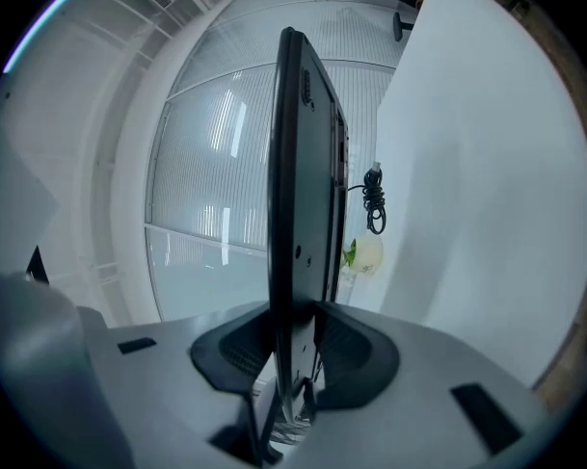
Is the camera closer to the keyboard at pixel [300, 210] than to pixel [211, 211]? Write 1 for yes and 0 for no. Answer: 1
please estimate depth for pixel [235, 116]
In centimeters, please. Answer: Depth: 59.2 cm.
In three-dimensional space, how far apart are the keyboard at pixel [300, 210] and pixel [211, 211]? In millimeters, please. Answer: I get 775 mm.
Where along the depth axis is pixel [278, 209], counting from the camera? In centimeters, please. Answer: It's 6.5 cm away.
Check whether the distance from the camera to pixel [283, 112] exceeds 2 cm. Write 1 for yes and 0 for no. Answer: 1
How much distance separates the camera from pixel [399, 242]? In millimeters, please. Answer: About 277 mm.
